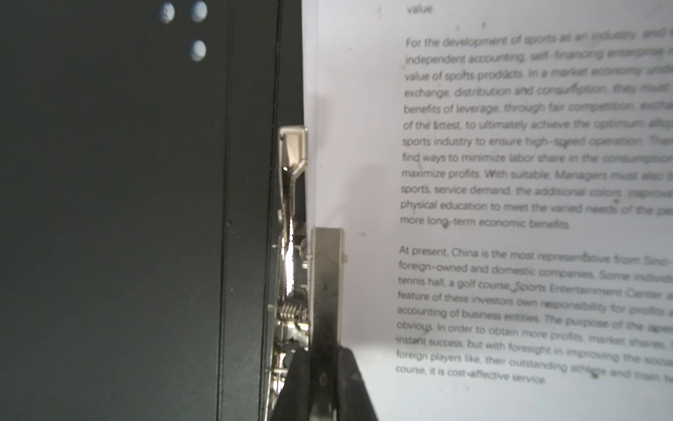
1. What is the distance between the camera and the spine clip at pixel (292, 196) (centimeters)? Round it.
Roughly 11 cm
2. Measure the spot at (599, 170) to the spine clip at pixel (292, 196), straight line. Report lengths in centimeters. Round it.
Roughly 11 cm
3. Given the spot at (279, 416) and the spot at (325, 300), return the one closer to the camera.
The spot at (279, 416)
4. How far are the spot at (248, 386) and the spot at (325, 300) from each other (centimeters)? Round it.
Roughly 7 cm
